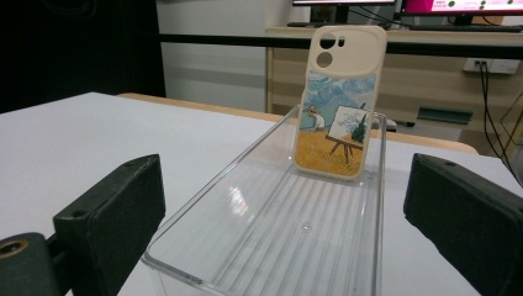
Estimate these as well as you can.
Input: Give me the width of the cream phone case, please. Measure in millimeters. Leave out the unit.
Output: 77
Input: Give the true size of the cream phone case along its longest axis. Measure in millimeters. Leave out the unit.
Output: 163
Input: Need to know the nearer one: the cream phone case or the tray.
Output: tray
